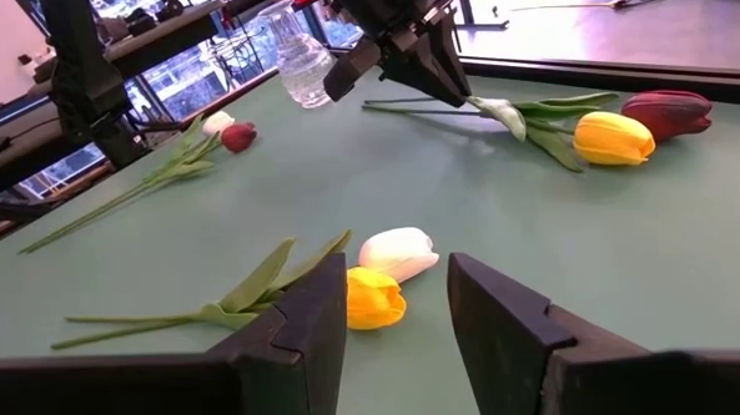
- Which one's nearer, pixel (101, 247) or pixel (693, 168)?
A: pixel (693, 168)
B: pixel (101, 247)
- A
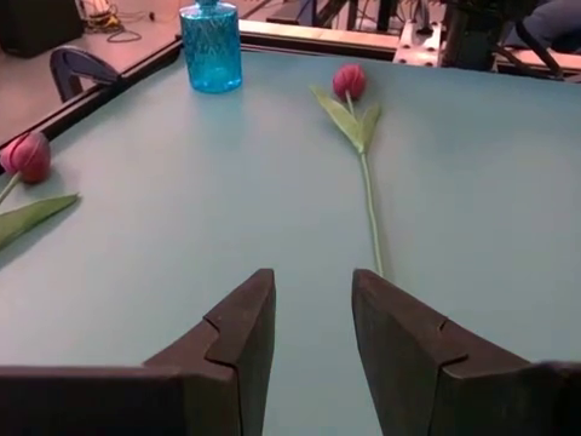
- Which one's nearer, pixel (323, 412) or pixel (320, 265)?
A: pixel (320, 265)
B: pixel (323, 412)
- B
